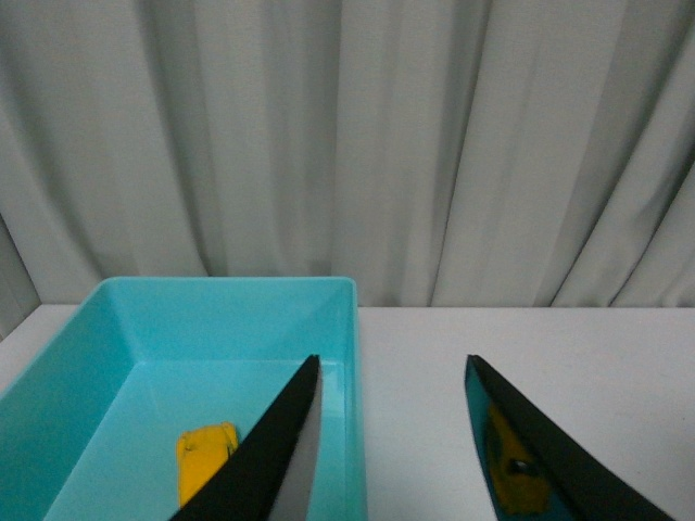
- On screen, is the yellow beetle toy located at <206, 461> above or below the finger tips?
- below
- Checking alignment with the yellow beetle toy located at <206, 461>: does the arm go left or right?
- left
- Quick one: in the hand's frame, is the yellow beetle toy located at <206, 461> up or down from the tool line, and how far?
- 212 mm down
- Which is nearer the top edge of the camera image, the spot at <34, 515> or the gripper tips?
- the gripper tips
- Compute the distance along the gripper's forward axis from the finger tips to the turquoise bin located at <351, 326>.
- 217 mm
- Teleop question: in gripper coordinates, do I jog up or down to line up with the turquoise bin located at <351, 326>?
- down
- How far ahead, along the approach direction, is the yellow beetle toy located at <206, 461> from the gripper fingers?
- 125 mm
